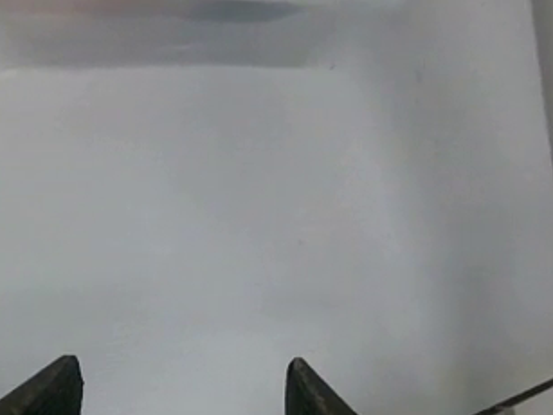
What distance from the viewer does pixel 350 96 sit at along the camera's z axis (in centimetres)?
63.9

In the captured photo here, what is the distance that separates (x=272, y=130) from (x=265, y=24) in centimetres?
8.6

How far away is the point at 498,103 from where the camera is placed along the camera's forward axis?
2.622 ft

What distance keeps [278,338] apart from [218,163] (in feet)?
0.465

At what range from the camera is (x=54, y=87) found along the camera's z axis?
0.451 m

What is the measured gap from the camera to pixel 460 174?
73.5cm

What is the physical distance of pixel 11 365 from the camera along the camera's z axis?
40.2 cm

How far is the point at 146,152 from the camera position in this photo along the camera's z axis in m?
0.489

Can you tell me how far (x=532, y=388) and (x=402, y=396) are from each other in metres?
0.223

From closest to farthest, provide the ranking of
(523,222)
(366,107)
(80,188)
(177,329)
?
(80,188) < (177,329) < (366,107) < (523,222)

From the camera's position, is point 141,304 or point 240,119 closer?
point 141,304

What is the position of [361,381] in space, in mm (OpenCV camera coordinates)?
(72, 148, 600)

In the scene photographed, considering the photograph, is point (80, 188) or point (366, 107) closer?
point (80, 188)

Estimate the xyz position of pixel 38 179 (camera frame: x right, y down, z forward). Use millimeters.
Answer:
(-148, -17, 433)

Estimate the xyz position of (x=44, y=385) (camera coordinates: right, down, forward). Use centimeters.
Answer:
(-4.2, 3.2, 12.2)

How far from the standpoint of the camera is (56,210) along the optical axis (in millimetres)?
438

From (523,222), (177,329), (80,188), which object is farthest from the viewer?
(523,222)

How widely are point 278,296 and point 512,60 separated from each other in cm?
44.3

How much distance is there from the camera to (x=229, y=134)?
54.2 centimetres

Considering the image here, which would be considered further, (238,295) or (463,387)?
(463,387)

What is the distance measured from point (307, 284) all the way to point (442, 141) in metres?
0.238

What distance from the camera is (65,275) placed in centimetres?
43.6

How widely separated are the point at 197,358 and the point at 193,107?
181mm
